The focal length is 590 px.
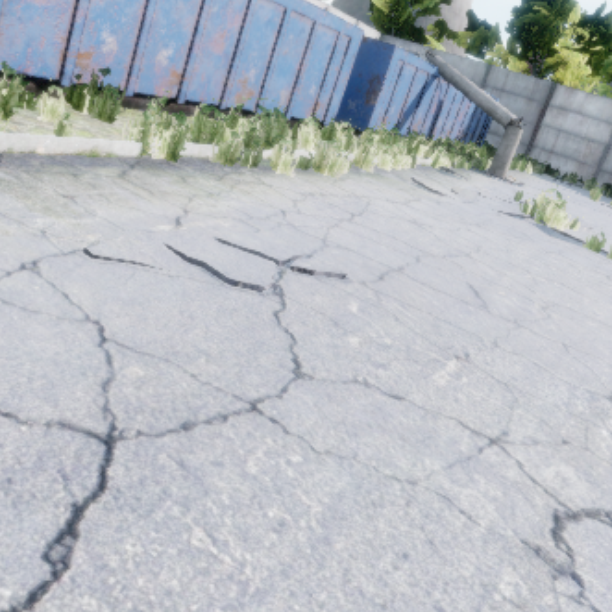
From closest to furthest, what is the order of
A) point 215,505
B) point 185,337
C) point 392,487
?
1. point 215,505
2. point 392,487
3. point 185,337

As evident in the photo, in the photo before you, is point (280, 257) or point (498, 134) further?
point (498, 134)

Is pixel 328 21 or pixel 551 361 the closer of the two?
pixel 551 361

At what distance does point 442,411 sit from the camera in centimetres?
295

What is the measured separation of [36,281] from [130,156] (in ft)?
9.47

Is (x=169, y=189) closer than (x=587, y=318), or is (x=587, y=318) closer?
(x=169, y=189)

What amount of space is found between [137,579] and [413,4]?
1221 inches

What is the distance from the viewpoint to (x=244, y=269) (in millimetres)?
3668

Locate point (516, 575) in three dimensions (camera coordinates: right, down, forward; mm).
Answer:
(686, 847, 2123)

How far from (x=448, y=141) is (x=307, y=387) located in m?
17.3

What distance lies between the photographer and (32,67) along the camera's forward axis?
609 centimetres

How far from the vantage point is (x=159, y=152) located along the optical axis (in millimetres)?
5635

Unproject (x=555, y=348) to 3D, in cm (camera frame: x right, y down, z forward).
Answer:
(176, 26, 430)

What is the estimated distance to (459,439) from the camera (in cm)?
277

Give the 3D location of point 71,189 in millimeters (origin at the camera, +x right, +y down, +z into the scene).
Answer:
(-1648, -835, 4070)

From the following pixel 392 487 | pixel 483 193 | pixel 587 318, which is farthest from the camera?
pixel 483 193

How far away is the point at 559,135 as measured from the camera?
24390 mm

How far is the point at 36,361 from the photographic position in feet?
7.47

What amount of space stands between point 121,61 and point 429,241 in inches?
174

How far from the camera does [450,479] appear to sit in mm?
2474

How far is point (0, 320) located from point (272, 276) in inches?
65.5

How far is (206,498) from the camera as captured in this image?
197 cm

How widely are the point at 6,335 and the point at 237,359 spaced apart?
0.95 m
